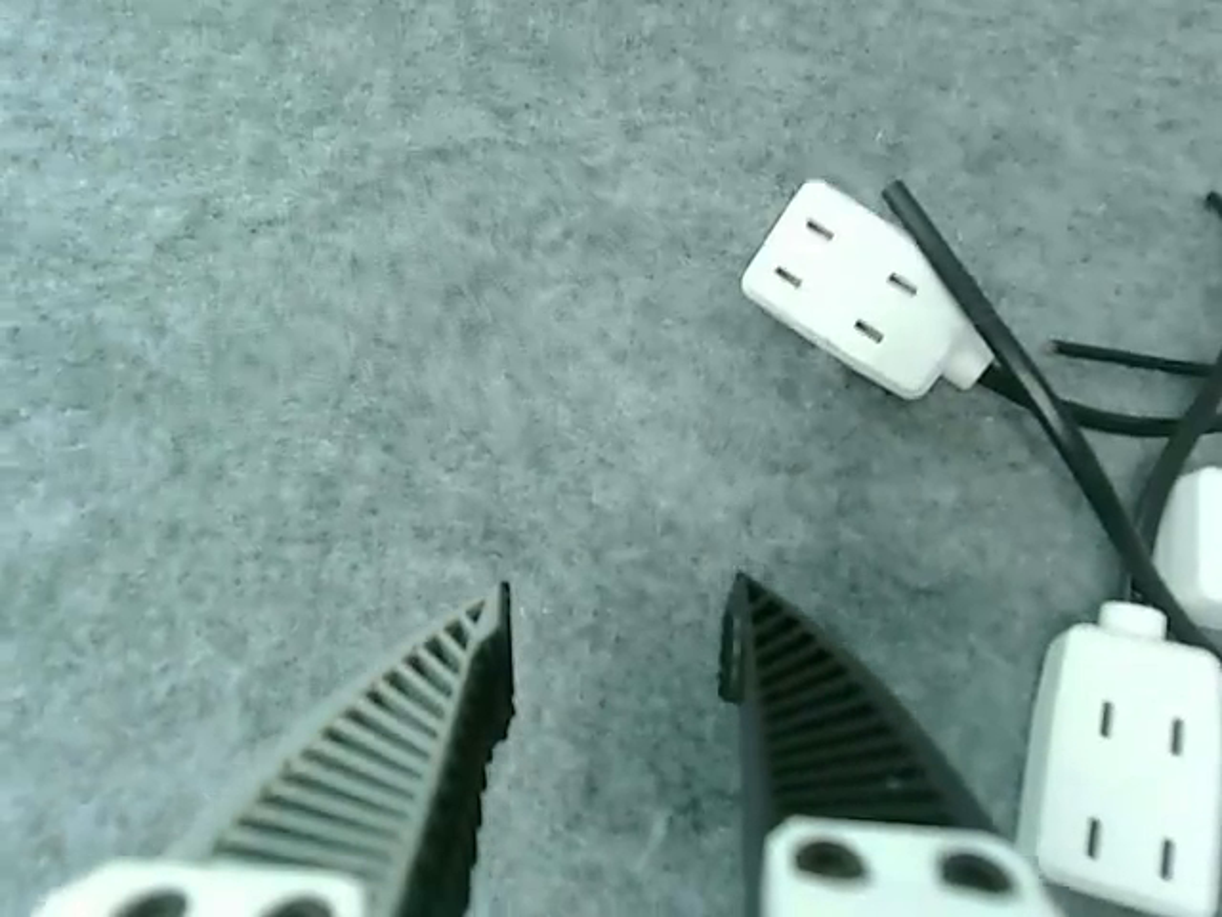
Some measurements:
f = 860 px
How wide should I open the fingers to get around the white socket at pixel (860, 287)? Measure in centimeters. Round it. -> 3
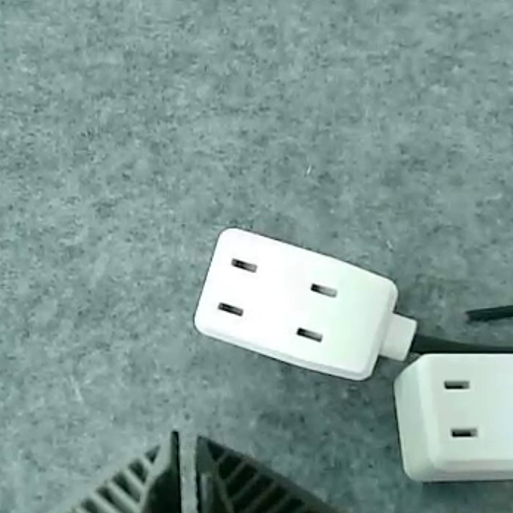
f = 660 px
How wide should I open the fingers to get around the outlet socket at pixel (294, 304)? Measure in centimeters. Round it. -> 3
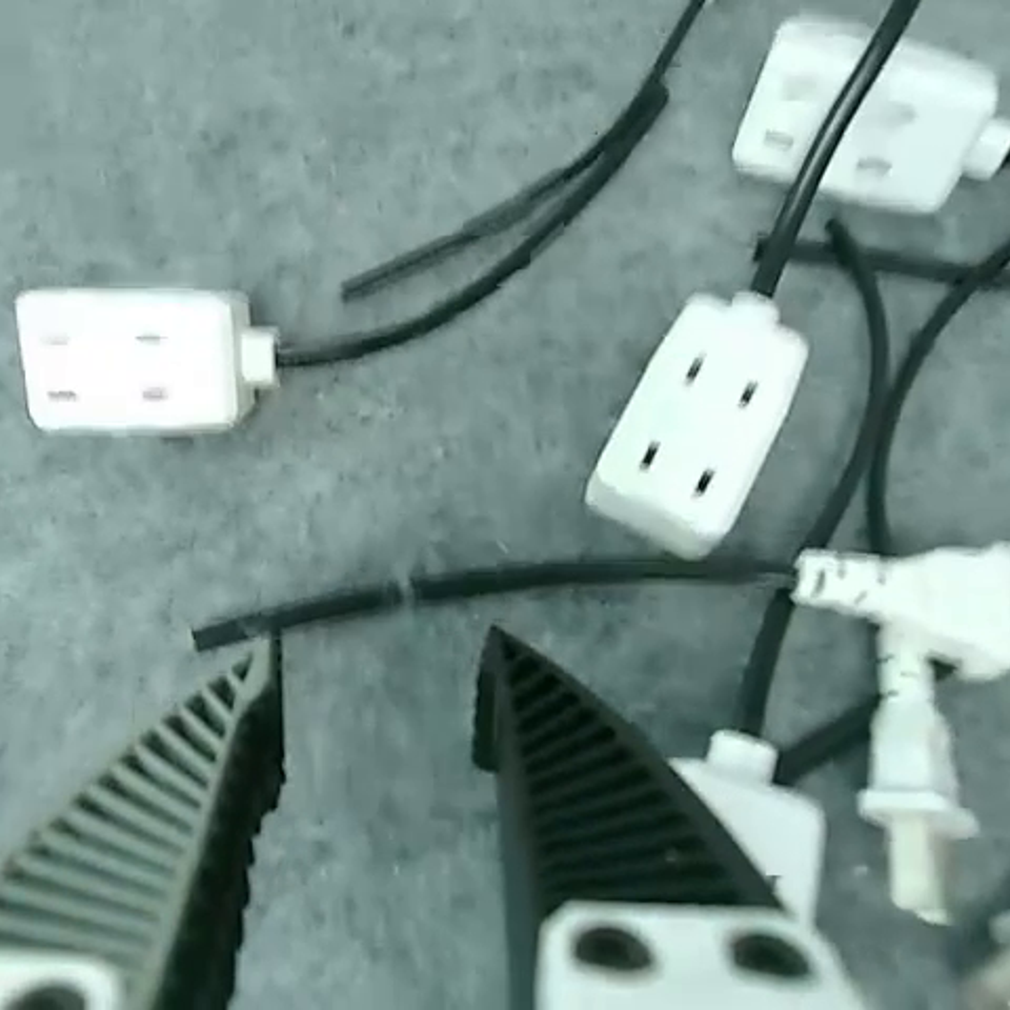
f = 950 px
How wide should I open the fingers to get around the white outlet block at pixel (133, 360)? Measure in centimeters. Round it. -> 3
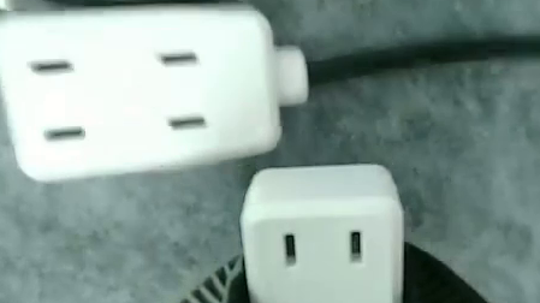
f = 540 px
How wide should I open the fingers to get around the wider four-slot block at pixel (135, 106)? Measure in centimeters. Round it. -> 3
